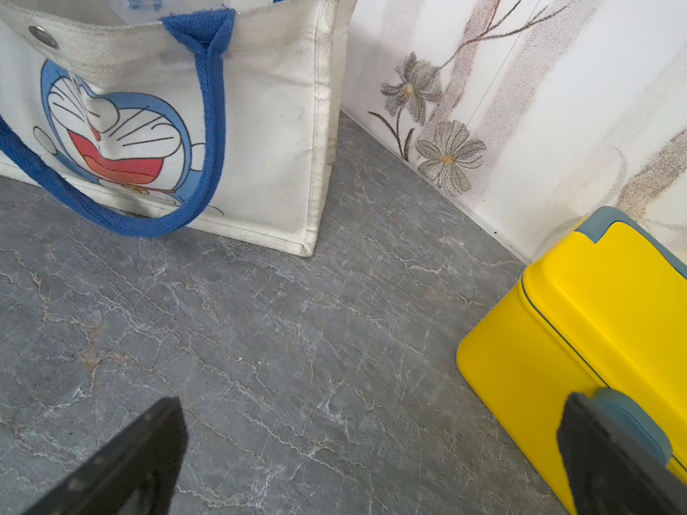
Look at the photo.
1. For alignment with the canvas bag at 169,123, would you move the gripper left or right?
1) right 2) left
2)
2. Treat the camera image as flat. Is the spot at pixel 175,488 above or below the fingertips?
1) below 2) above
1)
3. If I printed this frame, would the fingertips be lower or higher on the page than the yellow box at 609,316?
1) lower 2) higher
1)
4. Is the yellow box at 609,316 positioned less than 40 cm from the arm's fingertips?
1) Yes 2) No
1)
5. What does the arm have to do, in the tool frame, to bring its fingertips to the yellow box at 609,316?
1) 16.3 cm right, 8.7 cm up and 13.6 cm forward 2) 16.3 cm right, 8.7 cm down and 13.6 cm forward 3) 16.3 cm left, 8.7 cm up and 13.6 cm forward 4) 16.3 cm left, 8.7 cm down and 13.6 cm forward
2)
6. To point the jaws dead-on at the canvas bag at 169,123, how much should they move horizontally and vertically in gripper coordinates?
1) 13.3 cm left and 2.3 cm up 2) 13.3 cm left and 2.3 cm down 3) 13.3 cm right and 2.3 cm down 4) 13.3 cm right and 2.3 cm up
1)
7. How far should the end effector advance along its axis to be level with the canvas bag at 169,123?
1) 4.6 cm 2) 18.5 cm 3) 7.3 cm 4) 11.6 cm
2)
